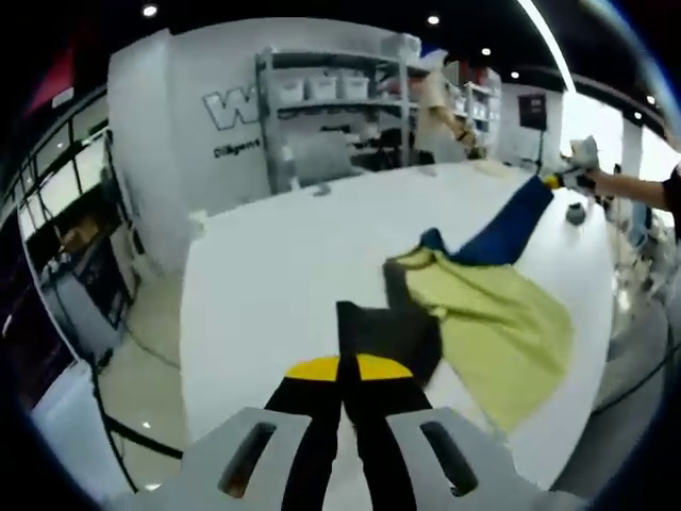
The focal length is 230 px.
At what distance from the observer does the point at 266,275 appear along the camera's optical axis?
0.485 meters

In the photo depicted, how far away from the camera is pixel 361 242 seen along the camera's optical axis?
0.572 meters

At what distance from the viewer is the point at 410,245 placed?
54.5 centimetres

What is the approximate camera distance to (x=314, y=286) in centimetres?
44.4

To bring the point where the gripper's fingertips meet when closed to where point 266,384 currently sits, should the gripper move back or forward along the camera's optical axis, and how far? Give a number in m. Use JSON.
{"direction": "forward", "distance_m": 0.148}

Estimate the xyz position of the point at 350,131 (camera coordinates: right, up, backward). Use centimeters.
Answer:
(6.9, 157.5, -256.9)

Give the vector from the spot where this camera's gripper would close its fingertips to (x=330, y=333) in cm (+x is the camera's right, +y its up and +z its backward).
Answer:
(-2.1, -7.5, -22.5)

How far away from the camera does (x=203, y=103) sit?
1623mm

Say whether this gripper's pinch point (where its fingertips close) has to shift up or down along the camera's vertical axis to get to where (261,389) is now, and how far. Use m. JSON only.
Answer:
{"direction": "down", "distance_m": 0.139}

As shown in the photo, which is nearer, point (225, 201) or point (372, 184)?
point (372, 184)

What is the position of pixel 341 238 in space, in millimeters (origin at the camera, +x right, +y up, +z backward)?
(-11, 44, -590)

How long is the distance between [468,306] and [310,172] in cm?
165.8

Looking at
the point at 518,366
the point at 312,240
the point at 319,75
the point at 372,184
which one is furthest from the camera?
the point at 319,75

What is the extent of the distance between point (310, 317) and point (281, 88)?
81.40 inches

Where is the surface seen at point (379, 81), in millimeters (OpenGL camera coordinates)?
(476, 2425, -2443)

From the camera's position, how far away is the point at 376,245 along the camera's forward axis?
1.812 feet

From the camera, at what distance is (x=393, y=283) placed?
1.395ft

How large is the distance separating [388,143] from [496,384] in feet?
8.708

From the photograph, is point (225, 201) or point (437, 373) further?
point (225, 201)

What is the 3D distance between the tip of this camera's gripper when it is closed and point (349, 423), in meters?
0.181

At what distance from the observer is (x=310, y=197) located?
879 millimetres

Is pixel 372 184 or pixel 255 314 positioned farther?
pixel 372 184

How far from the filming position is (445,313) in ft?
1.141

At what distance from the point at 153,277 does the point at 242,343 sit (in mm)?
2353

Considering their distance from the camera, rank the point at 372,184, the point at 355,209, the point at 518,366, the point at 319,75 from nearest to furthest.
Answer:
the point at 518,366 < the point at 355,209 < the point at 372,184 < the point at 319,75

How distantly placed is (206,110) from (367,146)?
1.819m

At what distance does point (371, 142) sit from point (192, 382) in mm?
2624
